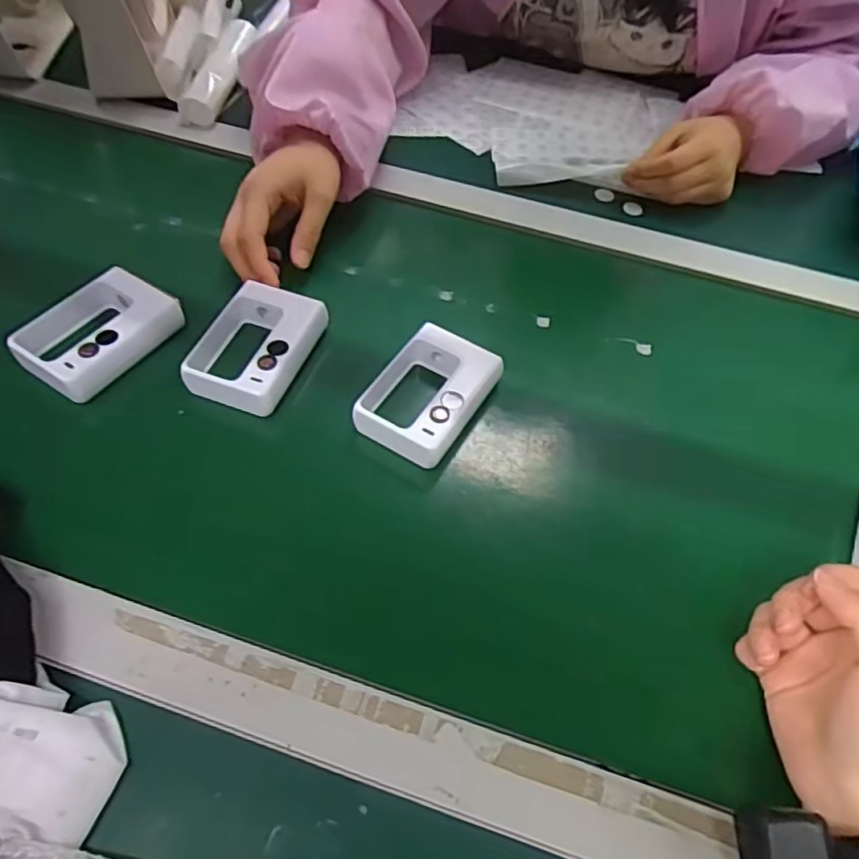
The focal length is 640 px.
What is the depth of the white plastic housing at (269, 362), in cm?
45.4
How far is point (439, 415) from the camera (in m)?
0.42
